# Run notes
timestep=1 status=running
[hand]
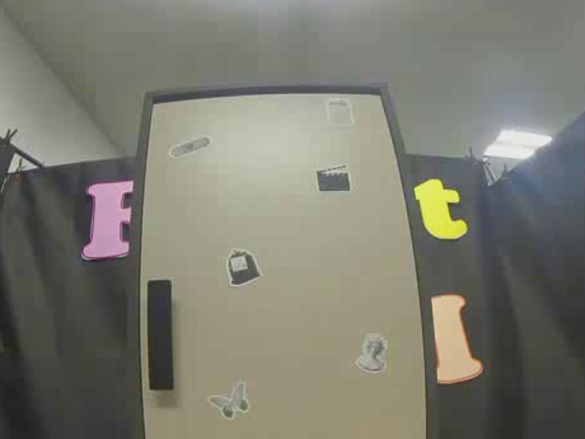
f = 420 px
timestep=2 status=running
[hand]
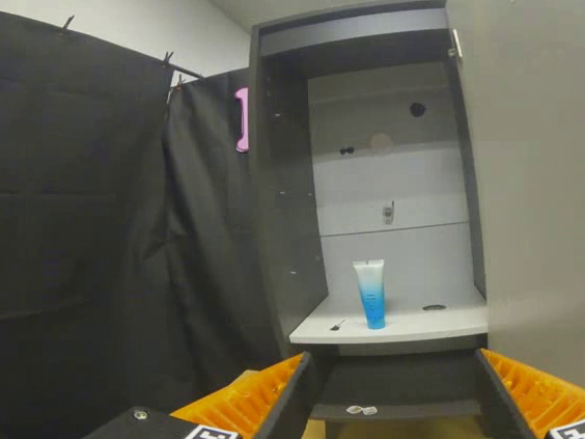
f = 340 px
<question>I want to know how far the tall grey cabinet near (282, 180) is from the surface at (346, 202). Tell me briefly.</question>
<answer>Roughly 21.1 centimetres in a straight line.</answer>
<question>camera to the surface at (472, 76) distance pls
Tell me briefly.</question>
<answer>Somewhere near 37.8 centimetres.</answer>
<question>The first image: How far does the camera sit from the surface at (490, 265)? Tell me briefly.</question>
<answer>That's 125.3 centimetres.</answer>
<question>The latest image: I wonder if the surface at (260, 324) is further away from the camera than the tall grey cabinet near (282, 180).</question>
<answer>Yes.</answer>
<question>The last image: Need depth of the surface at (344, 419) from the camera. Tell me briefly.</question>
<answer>Around 51.1 centimetres.</answer>
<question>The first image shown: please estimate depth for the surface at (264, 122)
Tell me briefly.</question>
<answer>Looks like 58.8 centimetres.</answer>
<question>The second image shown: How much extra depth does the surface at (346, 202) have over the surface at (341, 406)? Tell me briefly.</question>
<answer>The surface at (346, 202) sits 22.8 centimetres further back.</answer>
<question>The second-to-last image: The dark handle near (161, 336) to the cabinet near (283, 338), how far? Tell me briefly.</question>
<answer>I'd say 14.2 centimetres.</answer>
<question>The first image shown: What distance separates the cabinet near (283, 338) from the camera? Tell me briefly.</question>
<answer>Close to 45.5 centimetres.</answer>
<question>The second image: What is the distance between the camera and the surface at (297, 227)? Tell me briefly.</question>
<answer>Around 67.1 centimetres.</answer>
